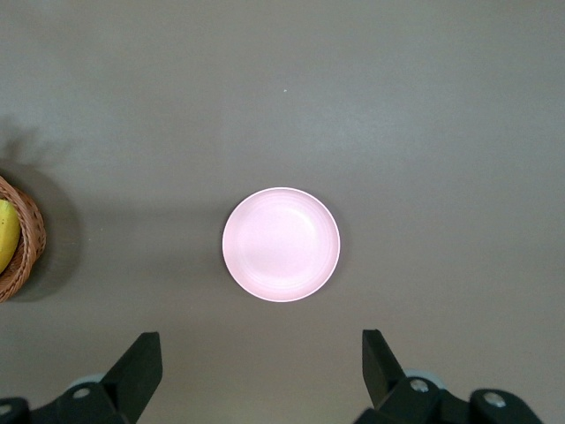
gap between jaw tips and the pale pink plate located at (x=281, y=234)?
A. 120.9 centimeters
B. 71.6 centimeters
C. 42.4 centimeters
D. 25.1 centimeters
C. 42.4 centimeters
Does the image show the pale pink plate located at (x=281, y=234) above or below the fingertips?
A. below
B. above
B. above
